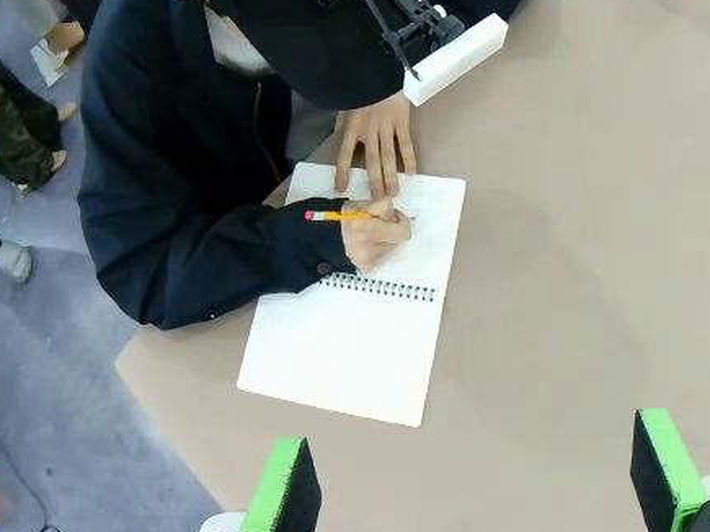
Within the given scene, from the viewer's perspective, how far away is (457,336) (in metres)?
0.60

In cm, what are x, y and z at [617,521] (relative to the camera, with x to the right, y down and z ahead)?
(25.5, 25.7, 50.9)

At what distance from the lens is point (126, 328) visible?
1696 mm

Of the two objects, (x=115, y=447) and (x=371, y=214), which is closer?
(x=371, y=214)

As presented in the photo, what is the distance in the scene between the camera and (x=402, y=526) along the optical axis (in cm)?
56.2

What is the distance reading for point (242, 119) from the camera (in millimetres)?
694

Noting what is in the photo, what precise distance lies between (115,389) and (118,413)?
0.07 metres

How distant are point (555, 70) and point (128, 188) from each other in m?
0.52

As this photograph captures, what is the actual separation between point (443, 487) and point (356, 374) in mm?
148

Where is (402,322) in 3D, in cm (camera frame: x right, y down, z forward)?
(5.0, 6.0, 62.2)

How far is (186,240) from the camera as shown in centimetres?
62.4

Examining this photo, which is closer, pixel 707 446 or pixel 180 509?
pixel 707 446

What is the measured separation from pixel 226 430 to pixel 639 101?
615mm

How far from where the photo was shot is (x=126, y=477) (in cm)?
156.4

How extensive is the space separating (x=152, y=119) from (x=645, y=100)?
1.869ft

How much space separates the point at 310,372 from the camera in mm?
631

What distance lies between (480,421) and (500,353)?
0.241ft

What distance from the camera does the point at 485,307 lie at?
60.7cm

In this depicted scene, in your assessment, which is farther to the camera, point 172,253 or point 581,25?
point 581,25

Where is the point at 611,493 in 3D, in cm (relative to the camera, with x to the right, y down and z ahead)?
(25.0, 22.9, 51.9)

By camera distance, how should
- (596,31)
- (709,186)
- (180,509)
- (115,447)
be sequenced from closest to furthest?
(709,186)
(596,31)
(180,509)
(115,447)

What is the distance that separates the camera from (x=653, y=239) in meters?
0.58

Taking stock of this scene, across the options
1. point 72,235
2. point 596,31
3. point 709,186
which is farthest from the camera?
point 72,235
